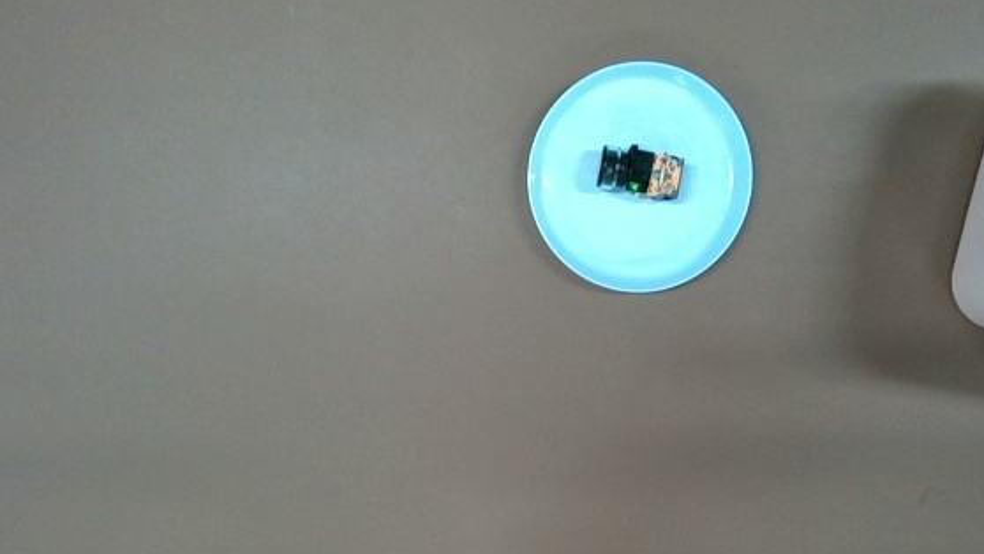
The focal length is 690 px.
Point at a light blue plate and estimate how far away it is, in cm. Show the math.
Pixel: (628, 242)
Endpoints: (640, 62), (640, 291)
Apparent span = 291 - 62 = 229 px
Real span ≈ 18.6 cm
Depth = focal length * real span / apparent span = 690 * 18.6 / 229 = 56.0 cm
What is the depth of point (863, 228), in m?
0.590
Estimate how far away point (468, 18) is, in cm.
55.9
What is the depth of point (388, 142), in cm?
57.7
